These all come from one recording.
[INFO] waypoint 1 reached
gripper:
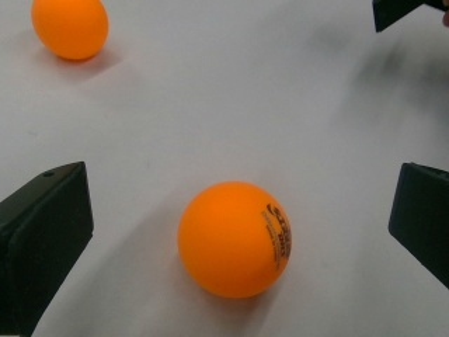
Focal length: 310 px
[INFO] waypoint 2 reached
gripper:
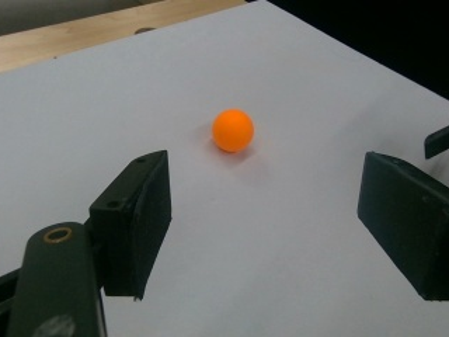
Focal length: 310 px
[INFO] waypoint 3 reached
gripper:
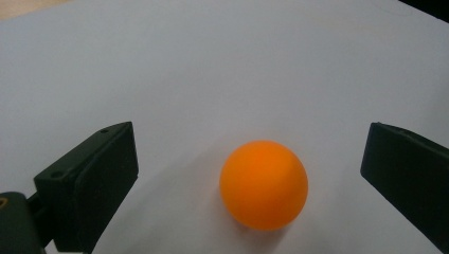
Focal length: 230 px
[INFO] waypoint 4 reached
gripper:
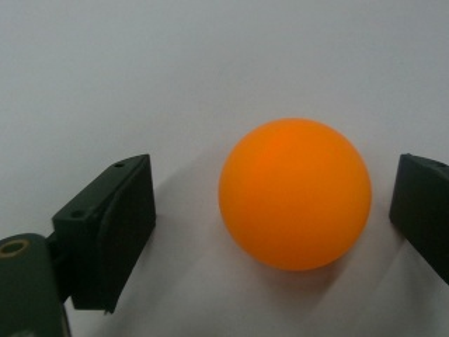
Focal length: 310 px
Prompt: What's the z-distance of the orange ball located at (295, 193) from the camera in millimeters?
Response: 68 millimetres

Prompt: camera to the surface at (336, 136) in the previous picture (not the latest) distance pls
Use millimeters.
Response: 157 millimetres

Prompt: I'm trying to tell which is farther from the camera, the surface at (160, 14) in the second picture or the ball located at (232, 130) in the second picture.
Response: the surface at (160, 14) in the second picture

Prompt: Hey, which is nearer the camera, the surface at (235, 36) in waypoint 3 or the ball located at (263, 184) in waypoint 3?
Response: the ball located at (263, 184) in waypoint 3

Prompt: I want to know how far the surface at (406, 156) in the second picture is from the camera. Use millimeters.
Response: 348 millimetres

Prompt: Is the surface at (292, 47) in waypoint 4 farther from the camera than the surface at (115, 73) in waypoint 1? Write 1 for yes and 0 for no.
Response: 0

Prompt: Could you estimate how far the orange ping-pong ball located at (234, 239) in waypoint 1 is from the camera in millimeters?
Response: 93 millimetres

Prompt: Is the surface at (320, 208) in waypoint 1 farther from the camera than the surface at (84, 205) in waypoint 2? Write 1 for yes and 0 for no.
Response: 0

